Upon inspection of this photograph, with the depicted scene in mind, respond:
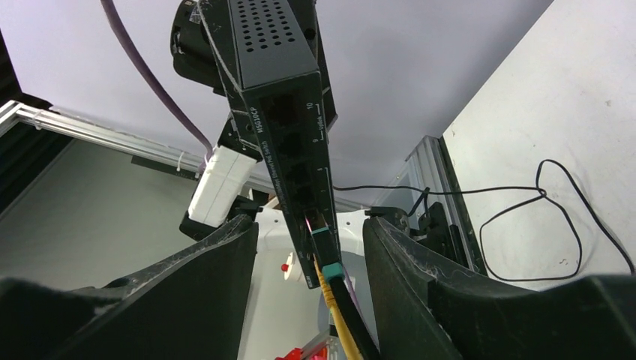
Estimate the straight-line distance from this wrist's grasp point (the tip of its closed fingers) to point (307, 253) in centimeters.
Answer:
3.4

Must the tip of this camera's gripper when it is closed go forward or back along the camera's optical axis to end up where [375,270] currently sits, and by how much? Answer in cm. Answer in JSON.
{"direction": "back", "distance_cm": 2.7}

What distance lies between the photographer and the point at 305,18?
229 mm

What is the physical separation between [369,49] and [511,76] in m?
0.250

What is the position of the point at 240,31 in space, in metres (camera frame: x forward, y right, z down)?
(0.127, -0.029, -0.058)

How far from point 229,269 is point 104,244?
9.044ft

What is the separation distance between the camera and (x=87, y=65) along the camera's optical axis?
0.663 meters

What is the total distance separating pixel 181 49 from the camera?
12.01 inches

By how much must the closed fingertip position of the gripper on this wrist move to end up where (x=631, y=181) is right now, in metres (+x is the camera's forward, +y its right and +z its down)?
(0.182, 0.329, -0.016)

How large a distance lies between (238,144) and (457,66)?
47.6 centimetres

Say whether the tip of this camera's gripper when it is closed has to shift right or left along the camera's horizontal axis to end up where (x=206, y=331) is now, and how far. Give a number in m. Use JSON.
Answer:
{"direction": "left", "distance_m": 0.024}

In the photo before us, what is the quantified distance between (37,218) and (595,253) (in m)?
2.972

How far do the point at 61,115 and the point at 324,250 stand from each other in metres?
0.893

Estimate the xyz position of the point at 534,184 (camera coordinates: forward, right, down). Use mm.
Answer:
(443, 300, 7)

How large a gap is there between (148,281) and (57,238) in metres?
2.852

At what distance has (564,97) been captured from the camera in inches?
17.15

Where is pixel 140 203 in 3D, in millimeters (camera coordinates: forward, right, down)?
(2612, -1411, 196)

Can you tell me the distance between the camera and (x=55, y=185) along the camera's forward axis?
2.466 m

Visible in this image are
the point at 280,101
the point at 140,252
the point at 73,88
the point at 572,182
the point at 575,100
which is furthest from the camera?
the point at 140,252

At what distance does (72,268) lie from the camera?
2.211 m

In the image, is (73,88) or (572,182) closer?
(572,182)

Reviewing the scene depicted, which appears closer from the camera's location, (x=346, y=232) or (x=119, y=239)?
(x=346, y=232)

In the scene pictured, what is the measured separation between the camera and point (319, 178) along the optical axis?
13.7cm

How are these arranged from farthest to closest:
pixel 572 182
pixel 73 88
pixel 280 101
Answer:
pixel 73 88 → pixel 572 182 → pixel 280 101

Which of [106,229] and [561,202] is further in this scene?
[106,229]

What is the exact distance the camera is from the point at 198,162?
82.5 cm

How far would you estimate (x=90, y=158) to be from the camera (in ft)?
8.845
